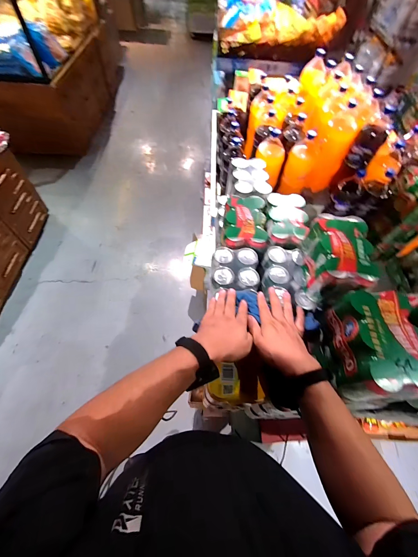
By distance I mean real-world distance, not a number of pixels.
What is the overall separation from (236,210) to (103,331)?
4.589 ft

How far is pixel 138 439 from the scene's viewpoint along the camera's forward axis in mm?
362

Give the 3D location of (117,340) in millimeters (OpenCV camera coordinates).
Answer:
(-632, 427, 1709)

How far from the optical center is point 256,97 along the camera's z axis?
119.4 centimetres

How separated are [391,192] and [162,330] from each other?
5.093 ft

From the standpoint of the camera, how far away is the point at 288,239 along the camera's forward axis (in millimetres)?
742

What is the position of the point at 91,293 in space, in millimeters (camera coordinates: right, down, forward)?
(-925, 119, 1957)

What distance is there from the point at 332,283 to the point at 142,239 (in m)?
2.020

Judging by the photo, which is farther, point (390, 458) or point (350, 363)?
point (390, 458)

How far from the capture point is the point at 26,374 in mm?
1636

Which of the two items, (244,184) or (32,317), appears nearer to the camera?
(244,184)

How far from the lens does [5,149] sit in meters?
1.783

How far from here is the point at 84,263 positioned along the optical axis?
2132 millimetres

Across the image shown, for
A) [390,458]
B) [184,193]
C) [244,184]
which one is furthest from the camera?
[184,193]

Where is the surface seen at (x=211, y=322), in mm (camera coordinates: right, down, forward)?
(5, 89, 506)

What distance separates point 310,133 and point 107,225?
2050mm

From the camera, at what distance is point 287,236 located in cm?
74.1

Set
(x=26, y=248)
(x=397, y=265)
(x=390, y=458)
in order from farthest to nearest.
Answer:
1. (x=26, y=248)
2. (x=390, y=458)
3. (x=397, y=265)

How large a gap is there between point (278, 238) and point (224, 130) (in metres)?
0.825

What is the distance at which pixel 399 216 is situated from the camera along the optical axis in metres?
0.983

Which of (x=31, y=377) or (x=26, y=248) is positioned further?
(x=26, y=248)

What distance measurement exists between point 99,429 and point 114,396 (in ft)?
0.139

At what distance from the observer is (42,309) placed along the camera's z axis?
188.2 cm
